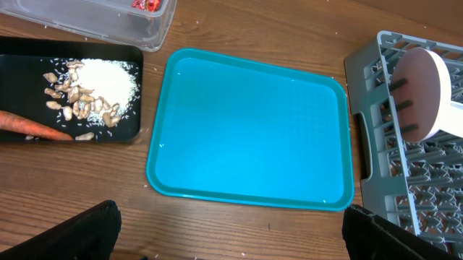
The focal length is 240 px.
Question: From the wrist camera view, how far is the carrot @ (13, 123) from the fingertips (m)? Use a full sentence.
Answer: From the end effector fingertips to the carrot @ (13, 123) it is 0.442 meters.

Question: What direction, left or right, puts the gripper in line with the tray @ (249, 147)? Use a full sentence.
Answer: Horizontally, the tray @ (249, 147) is offset from the gripper to the right.

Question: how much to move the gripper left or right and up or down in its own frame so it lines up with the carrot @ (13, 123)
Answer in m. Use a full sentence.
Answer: Aligning the claw with the carrot @ (13, 123) in the gripper's own frame takes 0.346 meters left and 0.079 meters down.

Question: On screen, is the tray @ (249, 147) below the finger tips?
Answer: No.

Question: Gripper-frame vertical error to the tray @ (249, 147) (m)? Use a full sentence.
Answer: The gripper's vertical error to the tray @ (249, 147), expressed in its own frame, is 0.167 meters down.

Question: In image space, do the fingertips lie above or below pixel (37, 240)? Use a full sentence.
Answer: In the image, the fingertips are above pixel (37, 240).

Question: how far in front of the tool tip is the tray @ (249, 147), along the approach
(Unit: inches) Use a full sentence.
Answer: Moving straight along its axis, the tool tip reaches the level of the tray @ (249, 147) after 13.4 inches.

